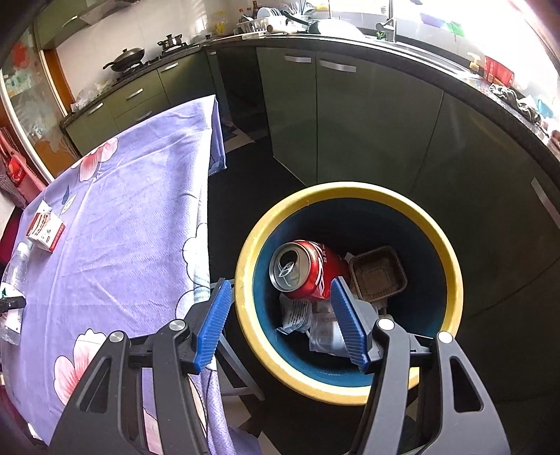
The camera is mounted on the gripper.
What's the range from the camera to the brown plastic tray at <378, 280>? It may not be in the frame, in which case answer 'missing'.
27.4 centimeters
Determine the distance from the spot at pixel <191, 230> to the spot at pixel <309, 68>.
62.7 centimeters
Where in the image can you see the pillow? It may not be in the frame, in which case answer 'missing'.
missing
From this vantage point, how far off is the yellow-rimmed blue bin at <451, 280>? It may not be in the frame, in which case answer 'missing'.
16.8 centimeters
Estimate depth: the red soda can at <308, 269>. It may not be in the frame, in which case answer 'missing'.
22.5 centimeters
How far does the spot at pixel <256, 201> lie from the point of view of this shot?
111.8 centimeters
